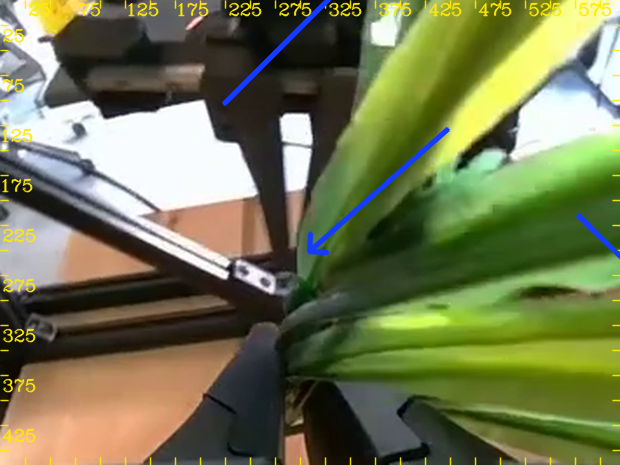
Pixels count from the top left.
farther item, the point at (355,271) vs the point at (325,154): The point at (325,154)
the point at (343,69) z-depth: 20.4 cm
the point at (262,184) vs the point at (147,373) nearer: The point at (262,184)
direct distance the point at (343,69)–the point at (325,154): 3.0 cm
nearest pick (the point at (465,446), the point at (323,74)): The point at (465,446)
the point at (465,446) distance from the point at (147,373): 40.0 cm
